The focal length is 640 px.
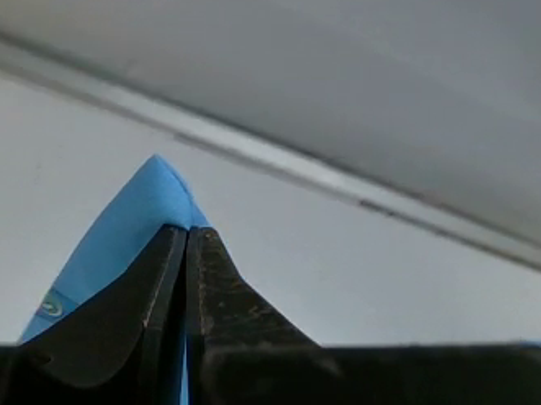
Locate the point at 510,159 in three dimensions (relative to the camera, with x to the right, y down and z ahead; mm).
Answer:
(208, -38, 576)

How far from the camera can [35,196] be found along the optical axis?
18.19 inches

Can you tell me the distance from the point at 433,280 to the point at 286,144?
18.8 centimetres

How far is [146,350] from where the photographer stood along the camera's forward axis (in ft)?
0.268

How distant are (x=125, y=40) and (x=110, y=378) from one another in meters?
0.472

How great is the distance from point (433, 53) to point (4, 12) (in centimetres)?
33.2

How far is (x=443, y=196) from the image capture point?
2.141 feet

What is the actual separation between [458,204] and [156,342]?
0.608m

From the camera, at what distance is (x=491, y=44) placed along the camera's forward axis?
0.441m

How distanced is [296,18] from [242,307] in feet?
1.245

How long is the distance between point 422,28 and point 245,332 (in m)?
0.390

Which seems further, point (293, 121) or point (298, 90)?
point (293, 121)

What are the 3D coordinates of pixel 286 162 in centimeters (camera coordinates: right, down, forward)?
(1.4, -3.6, 57.7)

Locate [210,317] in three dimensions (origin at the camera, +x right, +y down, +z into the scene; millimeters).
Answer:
(-9, 16, 91)

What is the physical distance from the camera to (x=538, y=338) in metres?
0.659

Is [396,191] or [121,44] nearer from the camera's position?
[121,44]

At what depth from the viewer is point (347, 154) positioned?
606 millimetres

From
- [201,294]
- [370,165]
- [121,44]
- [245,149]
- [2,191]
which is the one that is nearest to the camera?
[201,294]

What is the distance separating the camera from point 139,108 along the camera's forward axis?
0.522m

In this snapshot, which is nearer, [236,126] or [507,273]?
[236,126]

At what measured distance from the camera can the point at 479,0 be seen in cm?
40.3

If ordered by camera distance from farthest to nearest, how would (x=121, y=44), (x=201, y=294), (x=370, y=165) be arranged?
1. (x=370, y=165)
2. (x=121, y=44)
3. (x=201, y=294)

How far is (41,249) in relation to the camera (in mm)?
455
